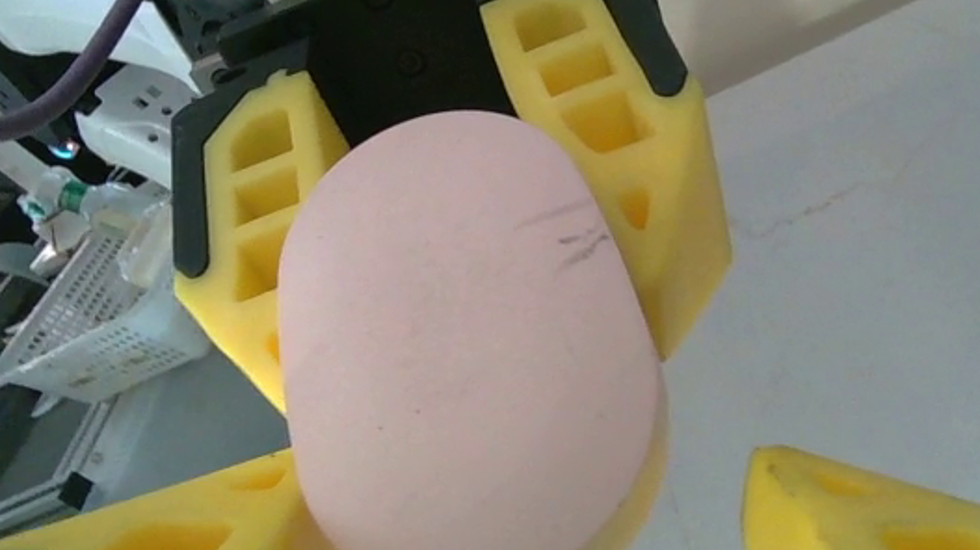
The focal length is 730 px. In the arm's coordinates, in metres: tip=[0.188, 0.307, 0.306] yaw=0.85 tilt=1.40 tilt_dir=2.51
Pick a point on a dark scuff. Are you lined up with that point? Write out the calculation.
Dark scuff: pixel (582, 255)
Spot straight below the gripper: (553, 478)
Error right in the image: about 0.017 m
Error up in the image: about 0.007 m
Image right, in the arm's axes = (cos(yaw), sin(yaw)) = (cos(0.85), sin(0.85)) = (0.660, 0.751)
Image up, in the arm's axes = (-sin(yaw), cos(yaw)) = (-0.751, 0.660)
Move = error right * image right + error up * image up = 0.017 * (0.660, 0.751) + 0.007 * (-0.751, 0.660) = (0.006, 0.017) m
New position = tip + move = (0.188, 0.307) + (0.006, 0.017) = (0.194, 0.324) m
Distance to move = sqrt(0.006^2 + 0.017^2) = 0.018 m
Lined up (within 0.02 m)? 0.018 < 0.02, so yes
